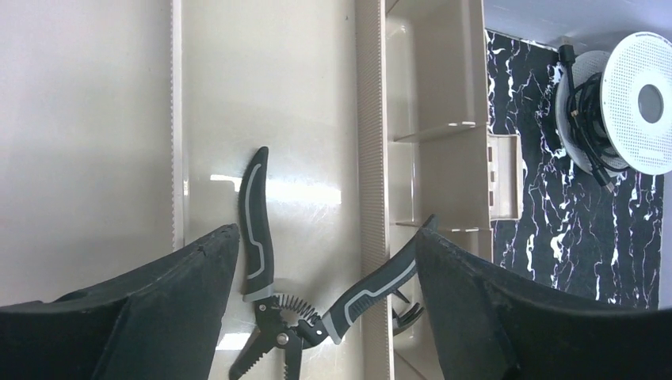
(1) what depth is pixel (x=299, y=266) at
Solution: Roughly 252 millimeters from the viewpoint.
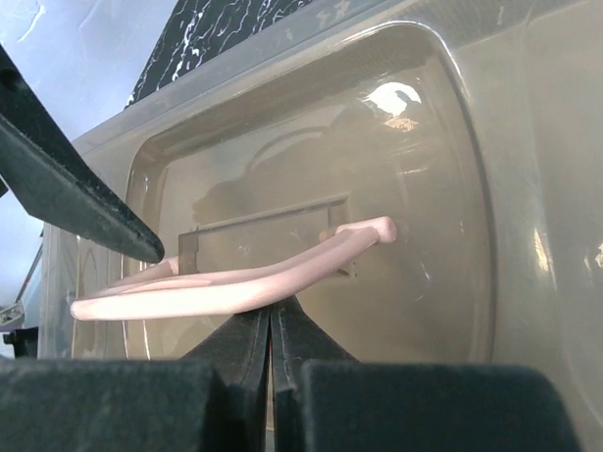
(2) what depth is pixel (x=294, y=310) at
Solution: Roughly 107 millimeters from the viewpoint.
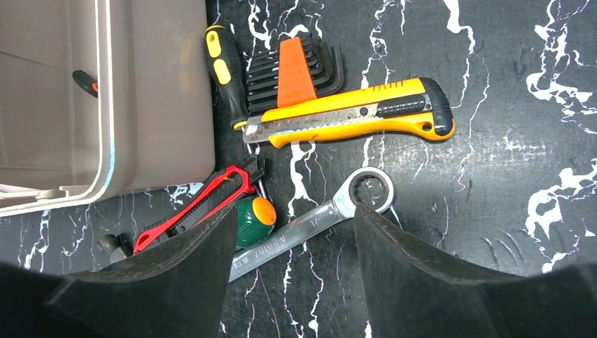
(3) what depth is pixel (x=195, y=169) at
Solution: Roughly 225 millimeters from the viewpoint.
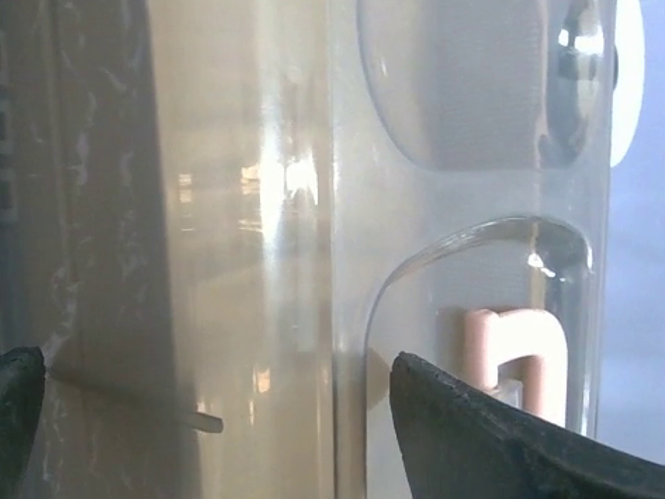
(4) what depth is pixel (x=4, y=480) at
Solution: Roughly 110 millimeters from the viewpoint.
